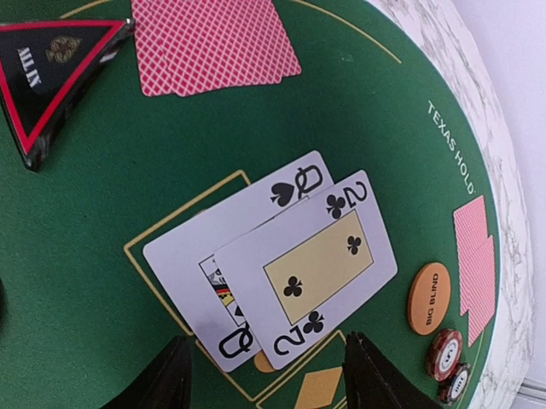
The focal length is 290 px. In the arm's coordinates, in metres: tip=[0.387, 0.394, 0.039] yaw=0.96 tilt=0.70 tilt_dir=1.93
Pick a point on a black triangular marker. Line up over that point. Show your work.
Black triangular marker: pixel (52, 60)
Going straight down, the gripper lands at: (245, 333)
Error right in the image: about -0.081 m
Error up in the image: about 0.101 m
Image right, in the arm's axes = (cos(yaw), sin(yaw)) = (cos(0.96), sin(0.96)) = (0.574, 0.819)
Image up, in the arm's axes = (-sin(yaw), cos(yaw)) = (-0.819, 0.574)
Move = error right * image right + error up * image up = -0.081 * (0.574, 0.819) + 0.101 * (-0.819, 0.574) = (-0.129, -0.008) m
New position = tip + move = (0.387, 0.394) + (-0.129, -0.008) = (0.258, 0.386) m
Distance to move = sqrt((-0.129)^2 + (-0.008)^2) = 0.129 m
Lined up before moving (within 0.02 m)? 0.129 >= 0.02, so no
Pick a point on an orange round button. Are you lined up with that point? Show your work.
Orange round button: pixel (429, 298)
Going straight down, the gripper lands at: (245, 333)
Error right in the image: about 0.125 m
Error up in the image: about -0.004 m
Image right, in the arm's axes = (cos(yaw), sin(yaw)) = (cos(0.96), sin(0.96)) = (0.574, 0.819)
Image up, in the arm's axes = (-sin(yaw), cos(yaw)) = (-0.819, 0.574)
Move = error right * image right + error up * image up = 0.125 * (0.574, 0.819) + (-0.004) * (-0.819, 0.574) = (0.075, 0.100) m
New position = tip + move = (0.387, 0.394) + (0.075, 0.100) = (0.462, 0.494) m
Distance to move = sqrt(0.075^2 + 0.100^2) = 0.125 m
Lined up (within 0.02 m)? 0.125 >= 0.02, so no
